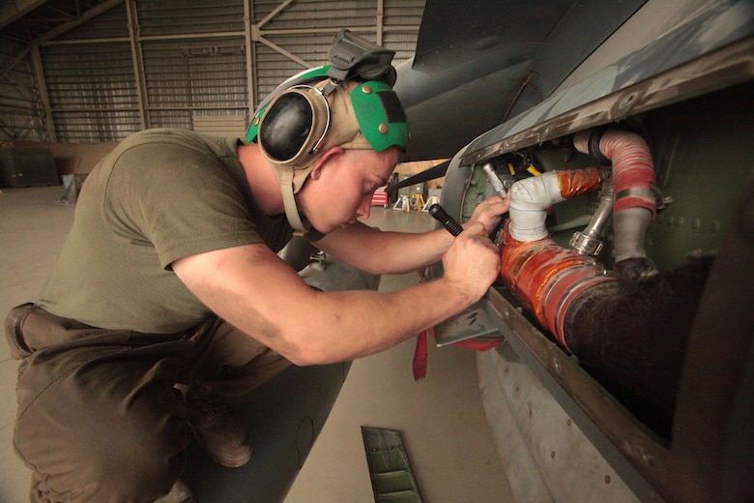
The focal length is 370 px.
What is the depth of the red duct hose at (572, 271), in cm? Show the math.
Edges: (574, 139), (572, 353)
Actual span ≈ 36.7 cm
Apparent span = √((574 − 572)² + (353 − 139)²) = 214 px
Distance = focal length × actual span ÷ apparent span = 370 × 36.7 ÷ 214 = 63.5 cm
